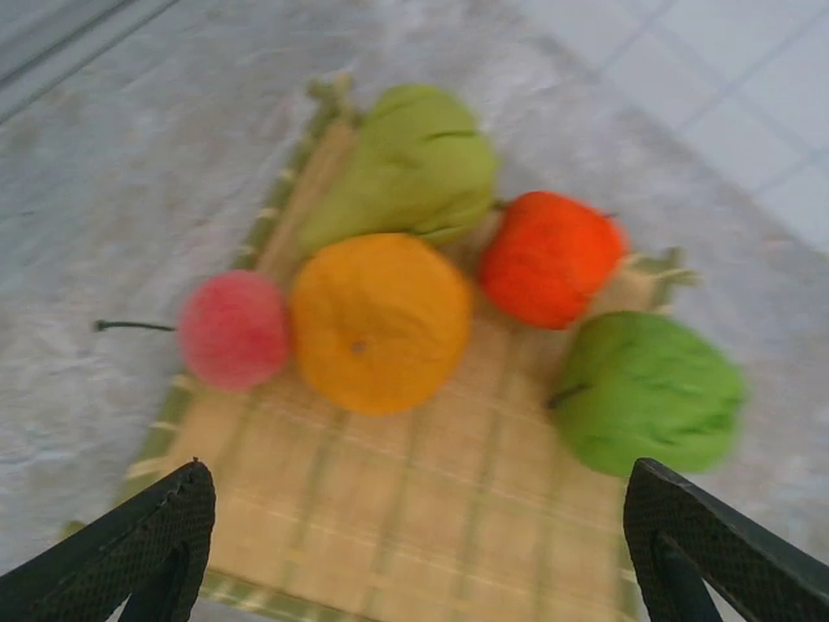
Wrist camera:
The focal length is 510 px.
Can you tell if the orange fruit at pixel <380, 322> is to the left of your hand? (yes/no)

yes

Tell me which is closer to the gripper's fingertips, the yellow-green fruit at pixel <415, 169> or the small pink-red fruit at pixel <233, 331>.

small pink-red fruit

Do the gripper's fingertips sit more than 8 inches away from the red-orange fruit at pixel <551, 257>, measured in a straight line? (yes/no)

no

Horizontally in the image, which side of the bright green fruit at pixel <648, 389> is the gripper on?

left

